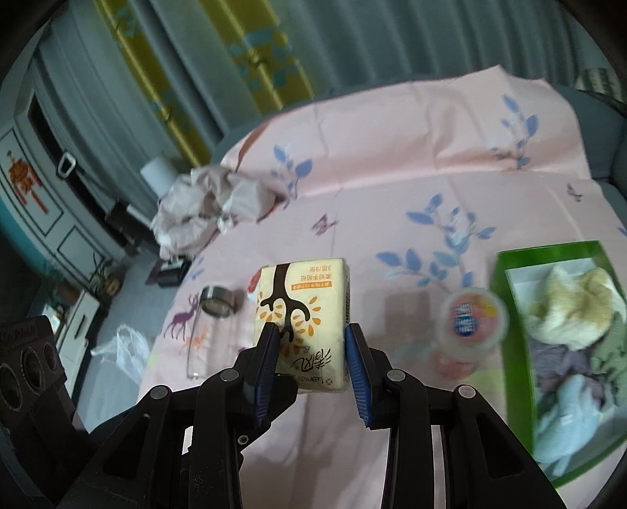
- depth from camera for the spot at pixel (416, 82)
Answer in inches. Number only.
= 15.7
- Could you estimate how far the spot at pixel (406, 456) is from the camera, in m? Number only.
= 0.043
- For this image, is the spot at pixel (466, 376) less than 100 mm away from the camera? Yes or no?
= No
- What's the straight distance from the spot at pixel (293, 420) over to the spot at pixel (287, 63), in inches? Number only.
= 42.0
